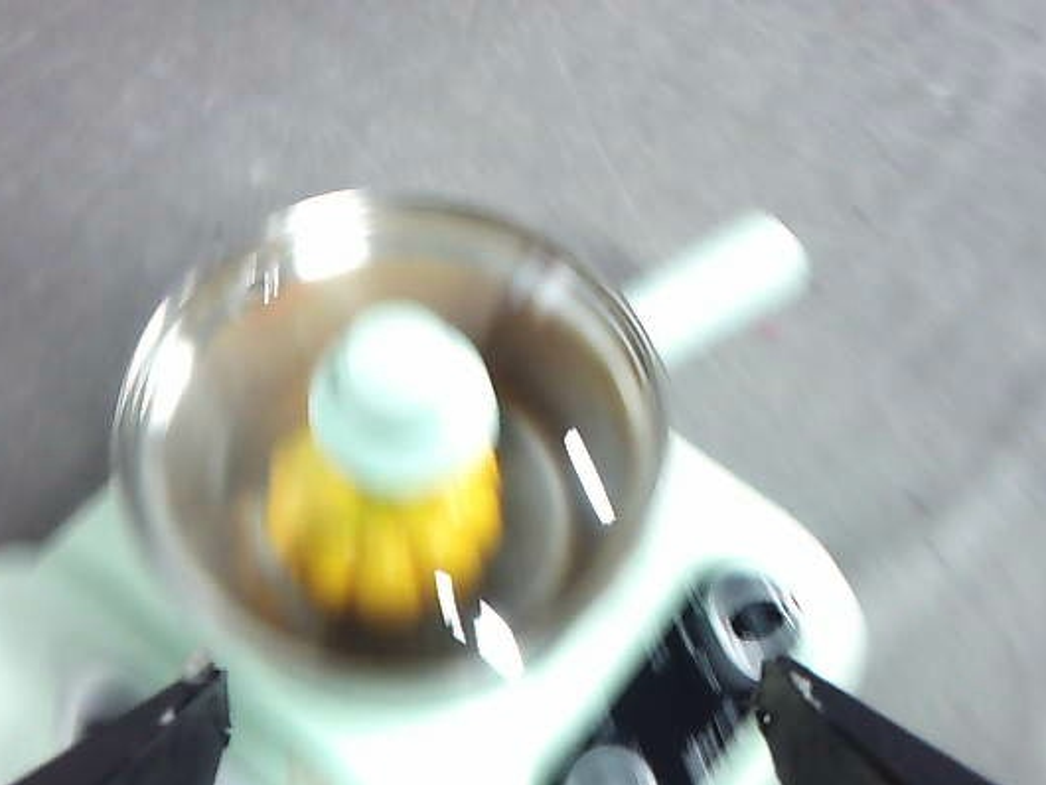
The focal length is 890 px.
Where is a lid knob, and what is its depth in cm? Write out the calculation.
Pixel: (405, 395)
Endpoints: (340, 466), (467, 340)
Apparent span = √((467 − 340)² + (466 − 340)²) = 179 px
Physical span ≈ 4.6 cm
Depth = focal length × physical span ÷ apparent span = 890 × 4.6 ÷ 179 = 22.9 cm
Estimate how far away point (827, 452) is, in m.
0.420
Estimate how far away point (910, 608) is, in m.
0.396
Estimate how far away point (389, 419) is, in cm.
21.9
